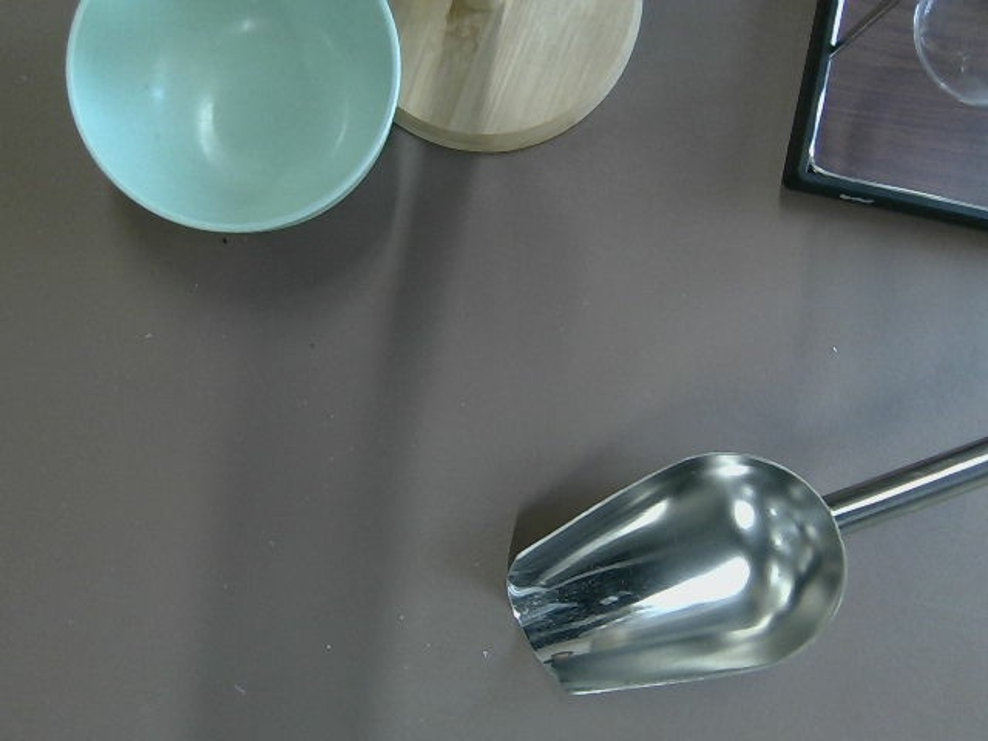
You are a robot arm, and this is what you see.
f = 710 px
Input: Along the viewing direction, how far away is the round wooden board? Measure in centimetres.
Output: approx. 34.1 centimeters
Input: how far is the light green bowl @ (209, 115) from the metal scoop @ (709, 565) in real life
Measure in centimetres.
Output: approx. 31.5 centimeters
